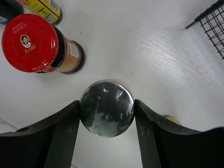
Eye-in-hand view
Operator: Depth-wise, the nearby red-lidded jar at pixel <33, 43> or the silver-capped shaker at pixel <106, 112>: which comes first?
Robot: That's the silver-capped shaker.
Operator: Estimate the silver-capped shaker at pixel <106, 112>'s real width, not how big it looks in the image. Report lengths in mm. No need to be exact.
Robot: 53 millimetres or so.
